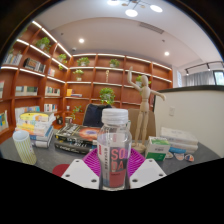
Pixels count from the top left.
In this picture, how far from the camera is the green plant at (106, 96)?
Approximately 211.5 cm.
Tell me how far into the scene the wooden mannequin at (146, 100) sits, measured from the camera.
Approximately 33.4 cm.
Estimate how far from the lens the point at (173, 91) is.
Approximately 76.5 cm.
If I'm looking through this camera, how far away is the reddish label at (115, 165)?
Approximately 9.4 cm.
which is nearer, the cluttered desk at (60, 160) or the white cap at (115, 116)
The white cap.
Identify whichever of the point at (39, 124) and the point at (98, 97) lies farther from the camera.
The point at (98, 97).
Which is further off, the point at (181, 125) or the point at (129, 92)?
The point at (129, 92).
Can you tell how far the point at (175, 66) is from the camera?
Approximately 200.1 cm.
